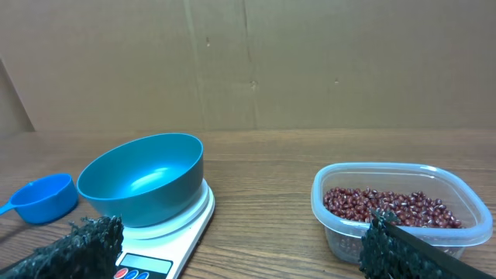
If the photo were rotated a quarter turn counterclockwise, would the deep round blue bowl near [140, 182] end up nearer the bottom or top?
bottom
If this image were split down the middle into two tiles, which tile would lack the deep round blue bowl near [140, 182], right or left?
right
